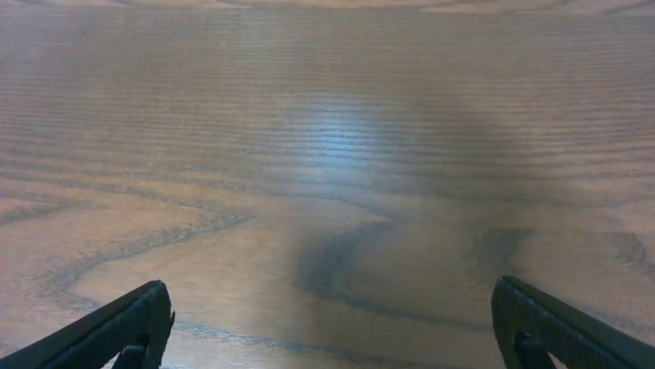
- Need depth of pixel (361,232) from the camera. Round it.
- 19 centimetres
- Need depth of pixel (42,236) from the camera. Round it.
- 19 centimetres
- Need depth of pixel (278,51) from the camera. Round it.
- 25 centimetres
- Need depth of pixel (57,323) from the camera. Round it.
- 17 centimetres
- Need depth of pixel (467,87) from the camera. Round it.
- 23 centimetres
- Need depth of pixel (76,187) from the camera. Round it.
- 20 centimetres
